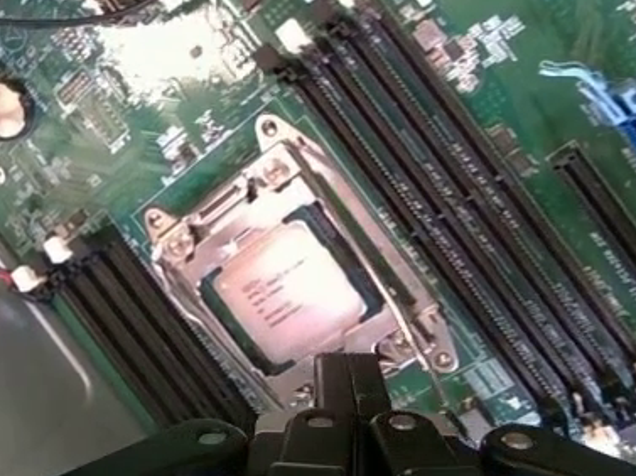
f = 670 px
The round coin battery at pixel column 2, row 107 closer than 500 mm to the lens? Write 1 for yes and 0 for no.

1

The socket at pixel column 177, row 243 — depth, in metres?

about 0.230 m

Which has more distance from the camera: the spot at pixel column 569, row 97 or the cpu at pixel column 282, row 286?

the cpu at pixel column 282, row 286

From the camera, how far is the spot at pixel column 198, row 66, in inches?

about 8.4 in

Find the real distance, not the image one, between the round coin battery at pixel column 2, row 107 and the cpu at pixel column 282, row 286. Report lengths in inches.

about 4.8 in

